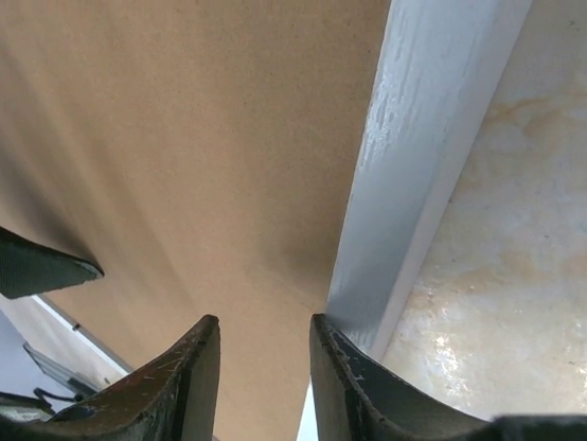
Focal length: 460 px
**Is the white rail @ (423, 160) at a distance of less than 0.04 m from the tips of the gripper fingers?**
No

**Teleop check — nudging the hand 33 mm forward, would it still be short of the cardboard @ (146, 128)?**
Yes

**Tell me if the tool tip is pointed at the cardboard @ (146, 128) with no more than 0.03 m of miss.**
No

